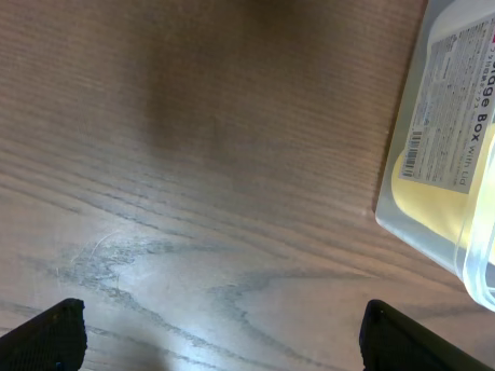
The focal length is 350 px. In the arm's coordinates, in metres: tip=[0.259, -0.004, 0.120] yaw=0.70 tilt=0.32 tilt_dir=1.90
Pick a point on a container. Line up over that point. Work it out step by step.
Container: at (468, 205)
Going straight down, the gripper lands at: (198, 217)
Gap right in the picture ≈ 0.099 m
Gap up in the picture ≈ 0.025 m
Picture right, in the arm's axes = (cos(yaw), sin(yaw)) = (cos(0.70), sin(0.70)) = (0.765, 0.644)
Picture up, in the arm's axes = (-sin(yaw), cos(yaw)) = (-0.644, 0.765)
Move = gap right × picture right + gap up × picture up = 0.099 × (0.765, 0.644) + 0.025 × (-0.644, 0.765) = (0.060, 0.083) m
Target = tip + move = (0.259, -0.004) + (0.060, 0.083) = (0.319, 0.079) m
Length of the move = √(0.060² + 0.083²) = 0.102 m
Lined up before the move (within 0.02 m)? 0.102 ≥ 0.02, so no
